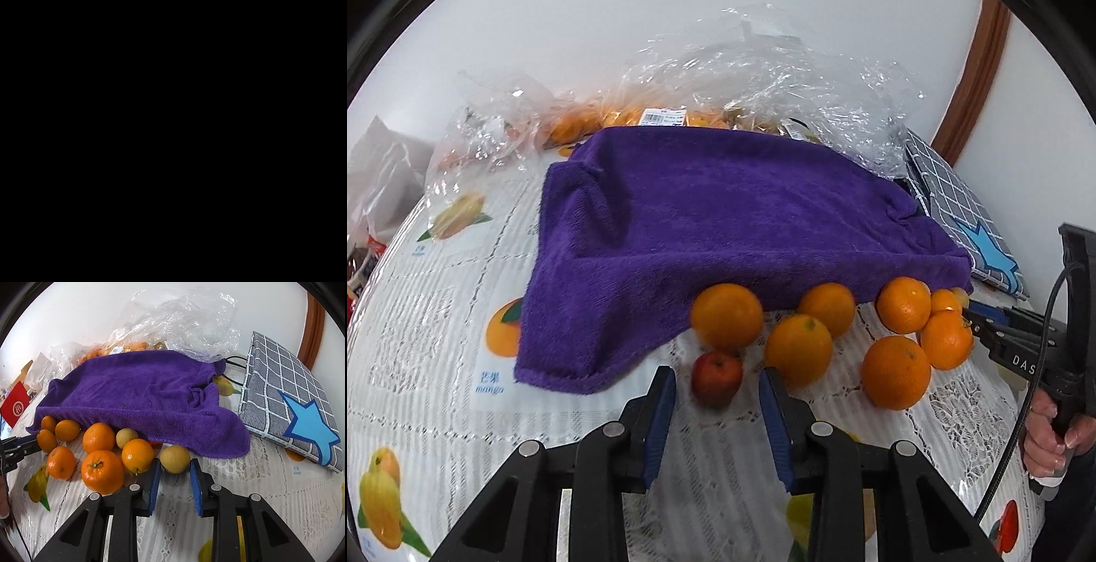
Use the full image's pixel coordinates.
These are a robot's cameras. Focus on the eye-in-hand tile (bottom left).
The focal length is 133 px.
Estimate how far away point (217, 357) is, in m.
0.201
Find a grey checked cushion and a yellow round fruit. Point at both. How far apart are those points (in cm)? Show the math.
Grey checked cushion: pixel (286, 394), depth ≈ 17.1 cm
Yellow round fruit: pixel (175, 458), depth ≈ 10.8 cm
Difference in the image plane ≈ 22.1 cm
Depth difference = 17.1 - 10.8 = 6.3 cm
Straight-line distance = √(difference in the image plane² + depth difference²) = √(22.1² + 6.3²) = 23.0 cm
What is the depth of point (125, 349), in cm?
31.2
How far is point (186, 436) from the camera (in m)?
0.126
